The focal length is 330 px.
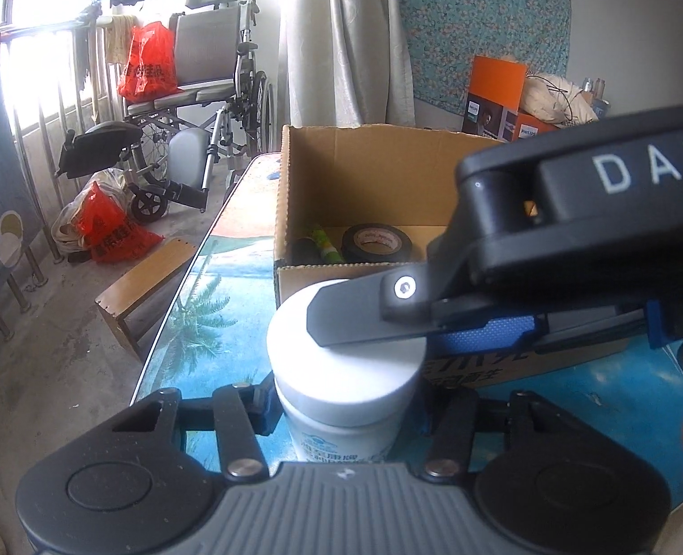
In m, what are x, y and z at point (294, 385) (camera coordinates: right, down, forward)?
(-0.014, 0.031, 0.093)

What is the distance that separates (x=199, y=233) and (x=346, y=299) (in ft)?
4.200

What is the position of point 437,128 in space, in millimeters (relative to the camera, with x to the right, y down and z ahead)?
(587, -922, 1863)

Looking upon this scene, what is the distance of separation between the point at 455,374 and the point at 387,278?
14.2cm

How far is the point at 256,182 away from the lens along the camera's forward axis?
46.3 cm

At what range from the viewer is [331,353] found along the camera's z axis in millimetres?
99

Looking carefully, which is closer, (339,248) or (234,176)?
(339,248)

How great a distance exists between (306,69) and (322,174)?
1.005 meters

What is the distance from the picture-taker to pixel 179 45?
1.212 metres

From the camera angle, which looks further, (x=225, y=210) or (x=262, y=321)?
(x=225, y=210)

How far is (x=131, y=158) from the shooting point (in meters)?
1.117

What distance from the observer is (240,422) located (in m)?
0.079

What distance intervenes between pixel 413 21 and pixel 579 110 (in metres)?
1.013

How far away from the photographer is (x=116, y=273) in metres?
1.022

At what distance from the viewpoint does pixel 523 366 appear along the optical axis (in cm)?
21.1

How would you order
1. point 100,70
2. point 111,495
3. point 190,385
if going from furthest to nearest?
point 100,70
point 190,385
point 111,495

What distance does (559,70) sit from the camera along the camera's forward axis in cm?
157.5
